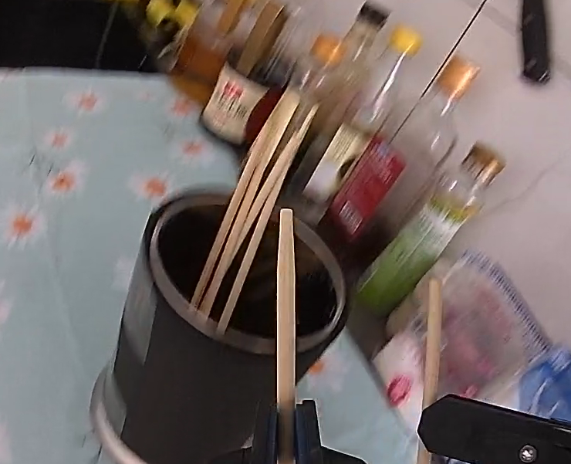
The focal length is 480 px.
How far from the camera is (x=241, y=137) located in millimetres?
601

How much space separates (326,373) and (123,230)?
0.746ft

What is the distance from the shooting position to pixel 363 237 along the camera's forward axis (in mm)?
508

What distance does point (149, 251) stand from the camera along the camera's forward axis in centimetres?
20.3

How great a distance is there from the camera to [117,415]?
26.1cm

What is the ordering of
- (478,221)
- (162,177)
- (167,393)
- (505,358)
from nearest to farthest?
(167,393)
(505,358)
(478,221)
(162,177)

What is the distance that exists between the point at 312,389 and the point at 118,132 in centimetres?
37.3

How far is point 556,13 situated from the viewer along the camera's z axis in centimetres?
36.5

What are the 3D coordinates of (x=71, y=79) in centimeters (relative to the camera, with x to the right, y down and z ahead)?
(-29.2, -21.8, 58.9)

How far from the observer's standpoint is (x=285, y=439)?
112mm

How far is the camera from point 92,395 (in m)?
0.298

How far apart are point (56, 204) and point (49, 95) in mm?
214

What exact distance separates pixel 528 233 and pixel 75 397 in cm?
40.9

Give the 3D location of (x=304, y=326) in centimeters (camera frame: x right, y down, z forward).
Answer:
(1.0, 4.8, 24.2)

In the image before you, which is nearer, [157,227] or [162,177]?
[157,227]

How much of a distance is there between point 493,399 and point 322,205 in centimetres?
29.0

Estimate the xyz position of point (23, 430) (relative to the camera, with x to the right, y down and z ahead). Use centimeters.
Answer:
(-17.3, 12.4, 25.8)

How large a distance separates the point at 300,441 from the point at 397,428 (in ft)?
1.088

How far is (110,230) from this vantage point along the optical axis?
42.3 centimetres

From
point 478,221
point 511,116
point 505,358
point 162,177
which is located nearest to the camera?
point 505,358

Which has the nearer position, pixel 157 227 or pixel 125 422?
pixel 157 227

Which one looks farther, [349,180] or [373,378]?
[349,180]

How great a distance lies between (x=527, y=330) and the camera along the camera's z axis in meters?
0.318
